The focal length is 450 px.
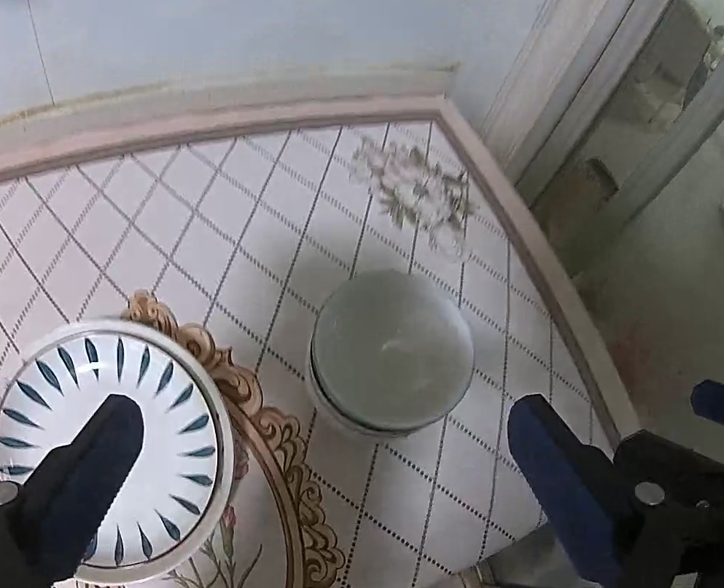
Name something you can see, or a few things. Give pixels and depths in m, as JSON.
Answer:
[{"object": "tiled table", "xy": [102, 246], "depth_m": 0.381}]

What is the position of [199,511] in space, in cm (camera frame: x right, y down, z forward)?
(-10.8, 15.2, 26.8)

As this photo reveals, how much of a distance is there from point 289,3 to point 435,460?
0.483m

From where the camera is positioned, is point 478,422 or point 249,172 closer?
point 478,422

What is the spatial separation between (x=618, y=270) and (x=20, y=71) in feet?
2.588

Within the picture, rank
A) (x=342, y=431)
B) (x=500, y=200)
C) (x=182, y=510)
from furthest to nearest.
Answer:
(x=500, y=200) > (x=342, y=431) > (x=182, y=510)

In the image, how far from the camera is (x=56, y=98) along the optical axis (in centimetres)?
38.9

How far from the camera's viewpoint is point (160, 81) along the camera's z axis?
0.438 meters

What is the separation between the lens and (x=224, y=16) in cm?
39.6

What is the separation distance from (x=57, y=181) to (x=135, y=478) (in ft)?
1.095

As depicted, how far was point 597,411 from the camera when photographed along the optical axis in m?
0.420

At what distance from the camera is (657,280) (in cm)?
49.8

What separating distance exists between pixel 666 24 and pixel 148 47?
59.3 centimetres

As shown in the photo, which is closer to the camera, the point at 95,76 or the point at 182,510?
the point at 182,510

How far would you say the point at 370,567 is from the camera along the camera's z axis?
1.012ft

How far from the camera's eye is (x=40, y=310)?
1.099 feet

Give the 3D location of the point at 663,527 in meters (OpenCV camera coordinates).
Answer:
(0.057, 0.044, 0.061)

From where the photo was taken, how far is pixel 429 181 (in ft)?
1.696
